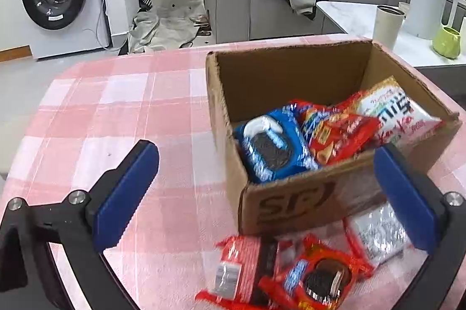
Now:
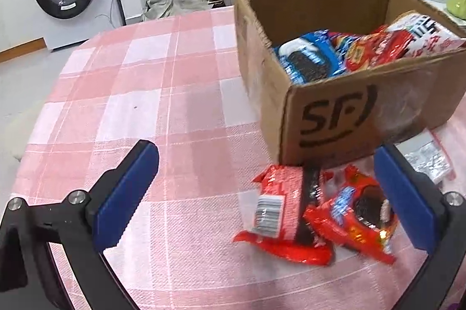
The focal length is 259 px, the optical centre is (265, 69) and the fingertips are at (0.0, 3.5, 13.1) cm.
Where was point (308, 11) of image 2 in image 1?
[281, 76]
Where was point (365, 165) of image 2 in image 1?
[326, 231]
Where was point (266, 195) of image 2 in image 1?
[226, 262]
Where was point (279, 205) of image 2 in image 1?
[236, 272]
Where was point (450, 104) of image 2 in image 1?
[422, 168]
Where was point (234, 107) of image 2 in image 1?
[204, 165]
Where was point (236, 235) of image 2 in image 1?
[198, 293]
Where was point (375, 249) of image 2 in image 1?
out of view
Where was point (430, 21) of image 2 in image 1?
[405, 100]
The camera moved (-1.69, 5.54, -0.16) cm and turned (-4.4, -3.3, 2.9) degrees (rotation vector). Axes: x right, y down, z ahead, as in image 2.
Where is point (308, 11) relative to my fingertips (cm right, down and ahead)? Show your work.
Match in image 1: (281, 76)
Lens distortion: small
Without the rotation = (281, 76) rotated by (4.4, 3.3, -2.9) degrees = (296, 55)
Shift in y = 55 - 11 = 44 px
Pixels from centre = 55 - 69 = -14 px
Depth = (focal length · move down - pixels from centre · move ahead) / shift = (259 · 5.54 - (-14) · (-0.16)) / 44 = (1434.86 - 2.24) / 44 = 1432.62 / 44 = 32.6 cm
Right of the camera ≈ 5.5 cm
Down from the camera ≈ -7.5 cm
From the fingertips = (right, down, depth) - fingertips = (5.5, -7.5, 32.6) - (0.0, 3.5, 13.1) = (5.5, -11.0, 19.5) cm
Between the fingers? no
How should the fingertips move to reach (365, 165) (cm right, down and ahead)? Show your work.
Match in image 1: (326, 231)
Lens distortion: too large to triangulate
Depth by eye ≈ 24.1 cm
Right of the camera ≈ 10.3 cm
Down from the camera ≈ 10.0 cm
From the fingertips = (right, down, depth) - fingertips = (10.3, 10.0, 24.1) - (0.0, 3.5, 13.1) = (10.3, 6.5, 11.0) cm
Between the fingers? no
